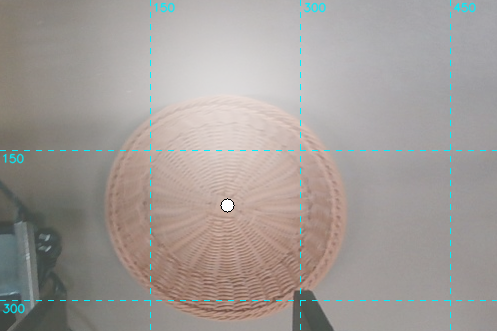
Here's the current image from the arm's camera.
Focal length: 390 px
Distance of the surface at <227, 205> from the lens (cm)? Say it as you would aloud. Fifty-one centimetres.
